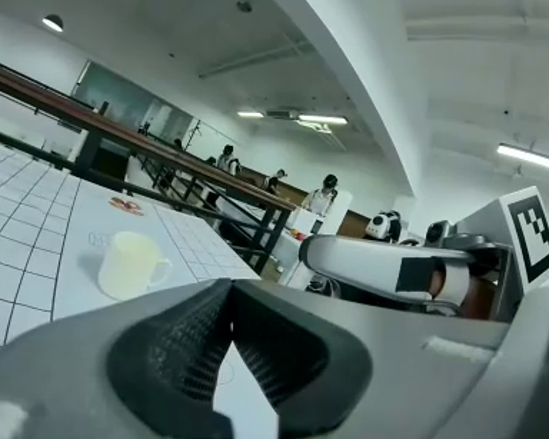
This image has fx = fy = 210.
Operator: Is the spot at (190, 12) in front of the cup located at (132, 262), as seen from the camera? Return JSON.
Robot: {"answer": false}
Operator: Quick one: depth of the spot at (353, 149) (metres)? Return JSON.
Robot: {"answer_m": 4.96}
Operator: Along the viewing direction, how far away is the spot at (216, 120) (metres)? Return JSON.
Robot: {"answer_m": 5.41}
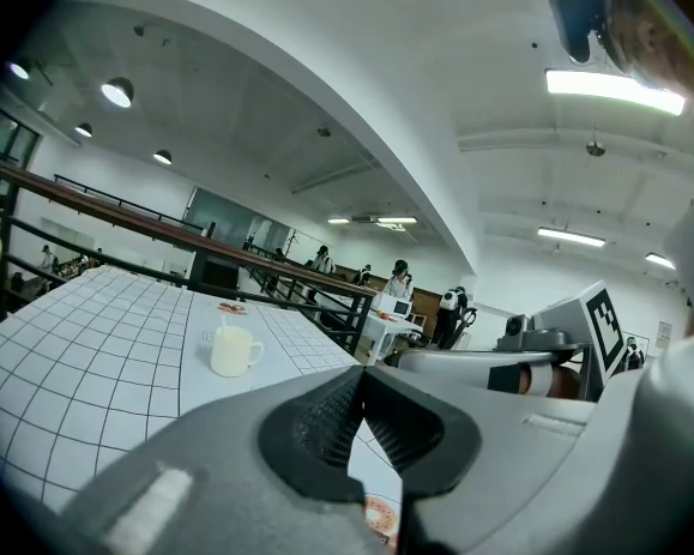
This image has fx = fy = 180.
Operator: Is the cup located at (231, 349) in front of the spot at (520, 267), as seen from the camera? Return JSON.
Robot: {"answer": true}
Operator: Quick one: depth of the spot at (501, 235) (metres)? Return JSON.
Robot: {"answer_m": 3.50}
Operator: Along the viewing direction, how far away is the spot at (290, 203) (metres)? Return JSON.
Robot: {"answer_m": 5.61}
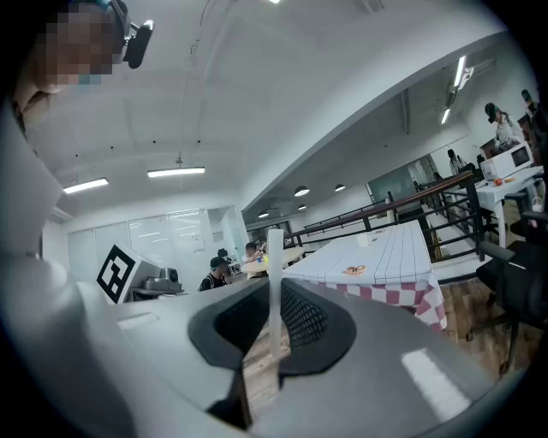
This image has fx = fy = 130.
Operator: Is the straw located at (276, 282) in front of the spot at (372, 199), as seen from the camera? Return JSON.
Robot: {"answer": true}
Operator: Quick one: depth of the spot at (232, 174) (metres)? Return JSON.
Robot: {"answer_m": 4.16}
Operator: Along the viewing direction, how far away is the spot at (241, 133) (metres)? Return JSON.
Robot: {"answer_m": 2.84}
